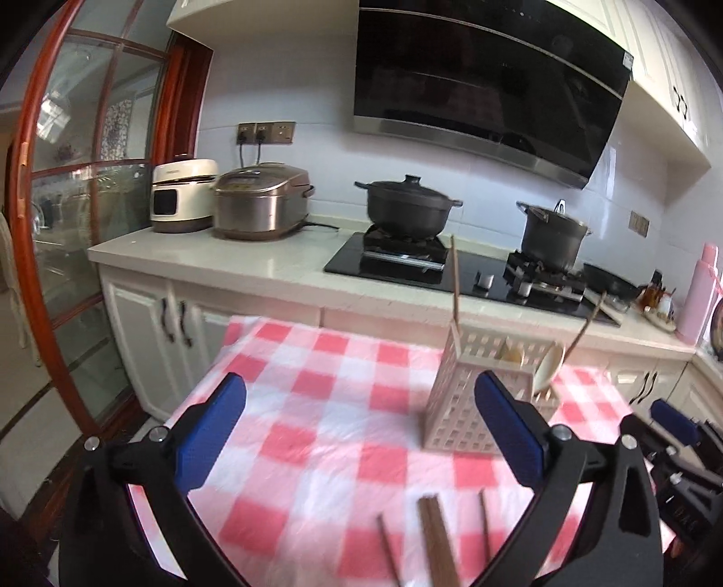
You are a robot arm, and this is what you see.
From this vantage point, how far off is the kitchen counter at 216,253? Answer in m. 0.600 meters
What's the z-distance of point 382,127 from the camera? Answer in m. 0.812 meters
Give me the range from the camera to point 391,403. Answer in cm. 37.7 centimeters
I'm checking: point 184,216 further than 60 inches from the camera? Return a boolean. False
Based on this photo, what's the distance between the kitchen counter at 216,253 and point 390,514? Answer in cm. 62.5 centimeters
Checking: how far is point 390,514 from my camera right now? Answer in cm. 21.8 centimeters
